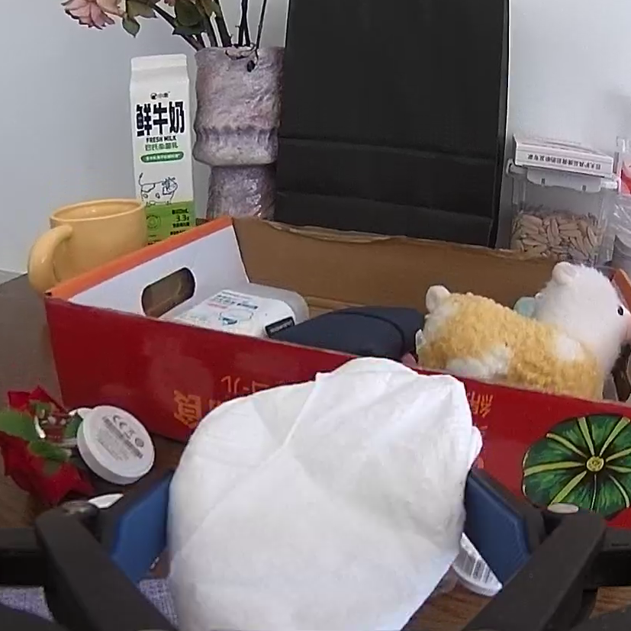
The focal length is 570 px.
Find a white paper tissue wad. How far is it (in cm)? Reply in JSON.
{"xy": [318, 501], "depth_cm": 11.7}
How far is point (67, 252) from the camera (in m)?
0.470
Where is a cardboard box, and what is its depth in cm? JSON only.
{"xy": [606, 453], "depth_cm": 21.2}
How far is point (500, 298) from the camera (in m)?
0.429
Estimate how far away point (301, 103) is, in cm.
60.9
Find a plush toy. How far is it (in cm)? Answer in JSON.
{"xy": [559, 349], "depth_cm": 26.7}
